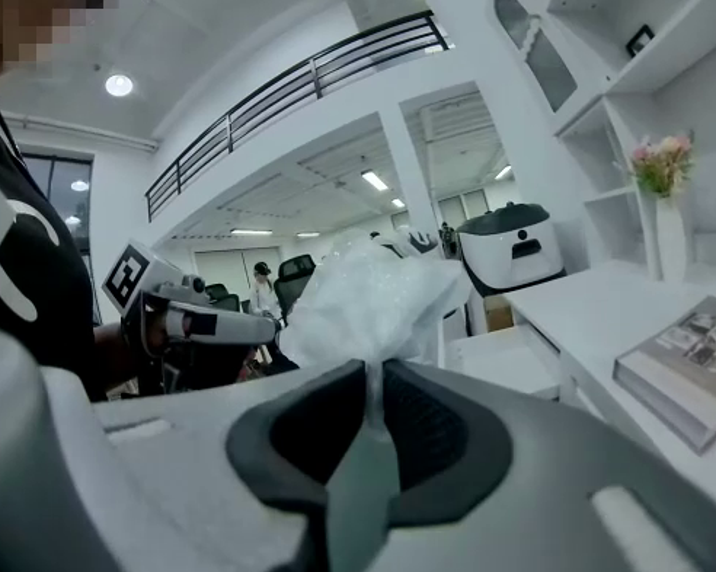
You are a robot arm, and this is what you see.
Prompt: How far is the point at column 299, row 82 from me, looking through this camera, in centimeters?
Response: ~212.4 centimeters

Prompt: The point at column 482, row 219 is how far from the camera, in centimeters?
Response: ~106.7 centimeters

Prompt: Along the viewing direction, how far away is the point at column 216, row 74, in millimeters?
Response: ~2484 millimeters

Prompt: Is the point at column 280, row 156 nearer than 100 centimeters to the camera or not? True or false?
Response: false

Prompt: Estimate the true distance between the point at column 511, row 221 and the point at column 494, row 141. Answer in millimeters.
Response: ~3962 millimeters

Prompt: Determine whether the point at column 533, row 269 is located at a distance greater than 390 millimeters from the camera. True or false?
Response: true

